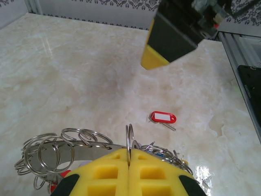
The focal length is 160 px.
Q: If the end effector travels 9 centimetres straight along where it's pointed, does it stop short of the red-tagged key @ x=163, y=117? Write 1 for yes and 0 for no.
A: 1
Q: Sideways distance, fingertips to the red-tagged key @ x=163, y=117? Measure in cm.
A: right 6.5
